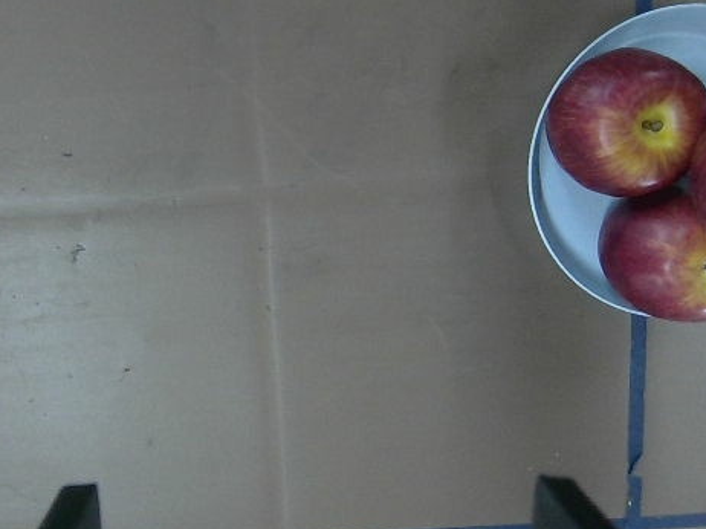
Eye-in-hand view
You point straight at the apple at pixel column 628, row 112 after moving 17.3 centimeters to the right and 10.3 centimeters up.
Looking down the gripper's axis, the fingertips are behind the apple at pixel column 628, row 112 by 21.1 centimeters.
